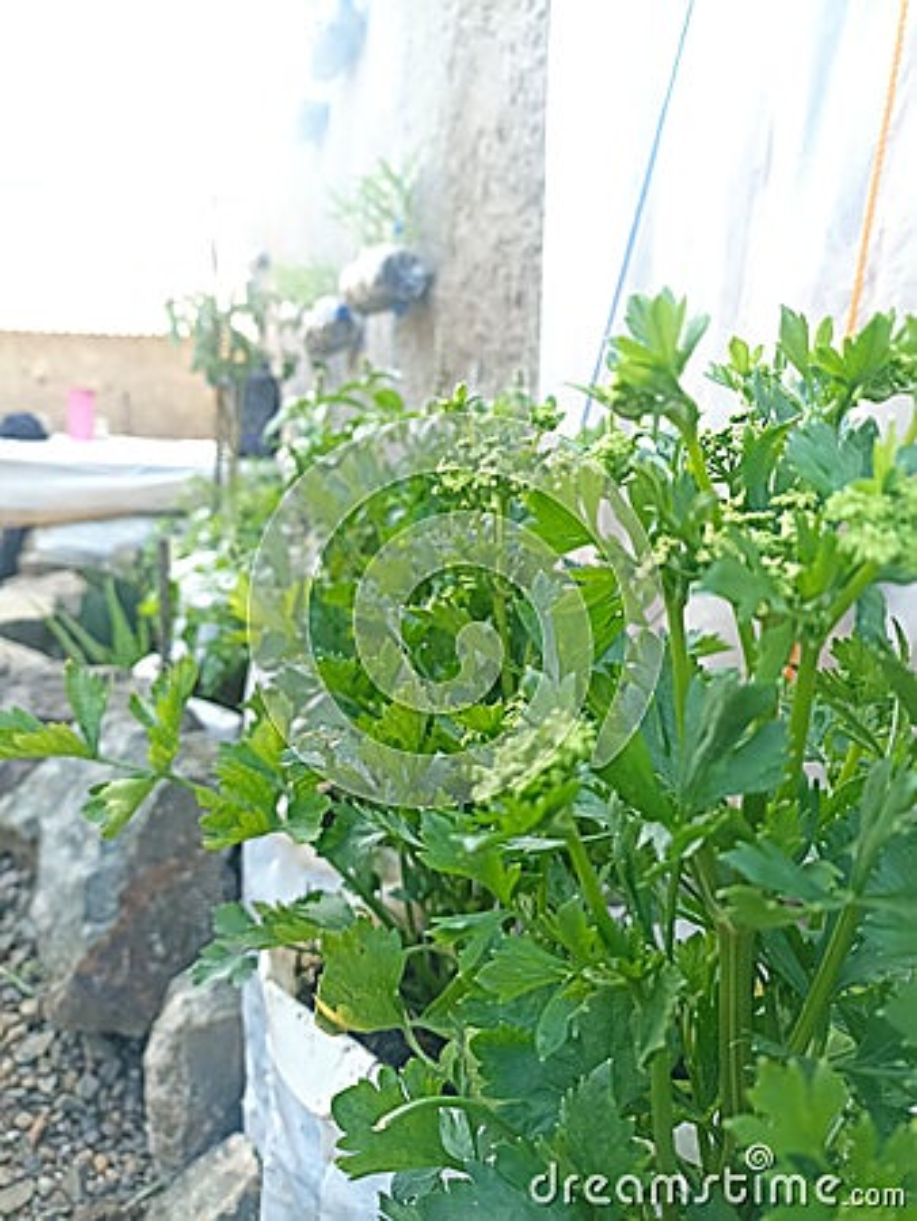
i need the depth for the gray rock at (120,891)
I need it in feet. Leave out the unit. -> 5.3
